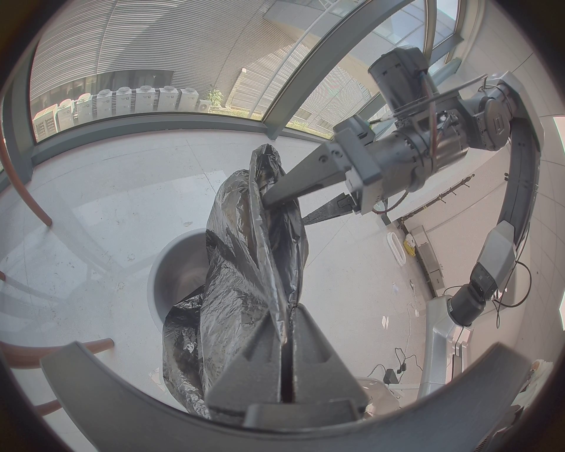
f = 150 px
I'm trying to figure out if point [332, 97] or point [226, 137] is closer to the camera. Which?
Point [226, 137].
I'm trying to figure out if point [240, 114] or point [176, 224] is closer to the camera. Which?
Point [176, 224].
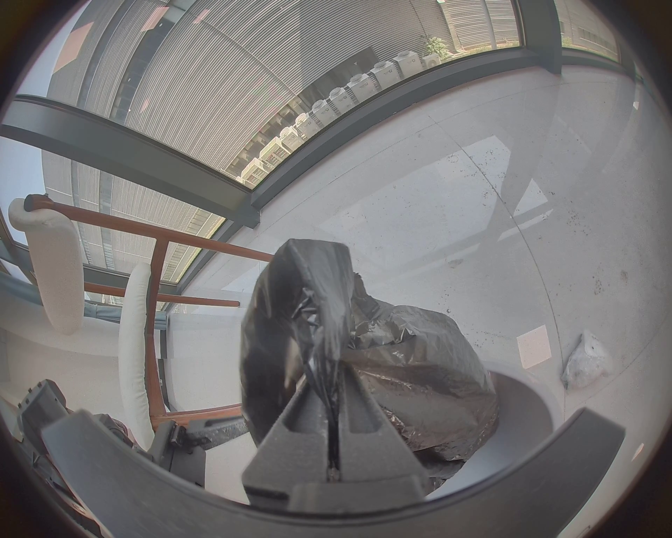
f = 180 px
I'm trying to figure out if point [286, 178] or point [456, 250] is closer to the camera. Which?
Point [456, 250].
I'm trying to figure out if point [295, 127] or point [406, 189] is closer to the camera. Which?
Point [406, 189].
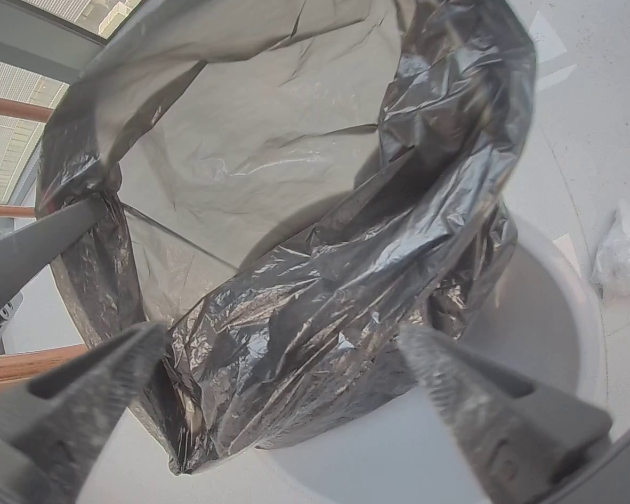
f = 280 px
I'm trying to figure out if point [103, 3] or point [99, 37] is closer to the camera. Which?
Point [103, 3].
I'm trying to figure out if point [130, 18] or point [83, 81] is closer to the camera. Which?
Point [83, 81].
